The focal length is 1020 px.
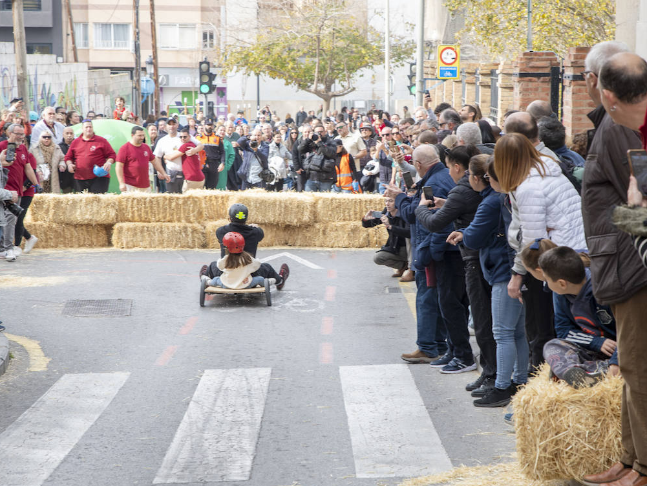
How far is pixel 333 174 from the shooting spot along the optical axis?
22005 mm

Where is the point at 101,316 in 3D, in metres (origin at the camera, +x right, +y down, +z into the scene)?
(-2.64, 0.87, 12.07)

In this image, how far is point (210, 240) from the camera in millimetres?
18142

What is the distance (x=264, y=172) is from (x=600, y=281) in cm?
1862

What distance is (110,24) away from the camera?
71623 millimetres

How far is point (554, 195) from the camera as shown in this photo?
692cm

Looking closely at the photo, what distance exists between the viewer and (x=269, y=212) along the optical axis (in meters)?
18.0

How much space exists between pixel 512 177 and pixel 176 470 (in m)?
2.97

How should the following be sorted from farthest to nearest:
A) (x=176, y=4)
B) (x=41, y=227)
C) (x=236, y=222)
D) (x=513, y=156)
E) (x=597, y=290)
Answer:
(x=176, y=4) > (x=41, y=227) > (x=236, y=222) > (x=513, y=156) > (x=597, y=290)

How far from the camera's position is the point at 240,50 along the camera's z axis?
2377 inches

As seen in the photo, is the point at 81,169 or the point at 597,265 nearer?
the point at 597,265

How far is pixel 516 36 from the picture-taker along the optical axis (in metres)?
32.3

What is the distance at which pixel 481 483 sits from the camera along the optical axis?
5.96 meters

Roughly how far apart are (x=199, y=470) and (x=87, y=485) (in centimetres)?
69

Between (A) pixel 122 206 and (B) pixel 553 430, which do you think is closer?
(B) pixel 553 430

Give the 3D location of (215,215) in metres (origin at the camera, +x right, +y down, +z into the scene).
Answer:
(-1.96, -0.50, 18.44)

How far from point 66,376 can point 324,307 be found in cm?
412

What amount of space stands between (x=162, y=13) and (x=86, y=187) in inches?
2162

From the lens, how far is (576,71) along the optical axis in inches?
649

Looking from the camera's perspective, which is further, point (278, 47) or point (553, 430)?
point (278, 47)

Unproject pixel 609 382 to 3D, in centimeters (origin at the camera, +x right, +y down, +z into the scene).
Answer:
(155, 75, 549)

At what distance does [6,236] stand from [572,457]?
13372 mm

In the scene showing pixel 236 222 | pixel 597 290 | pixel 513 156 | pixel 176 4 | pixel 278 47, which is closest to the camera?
pixel 597 290
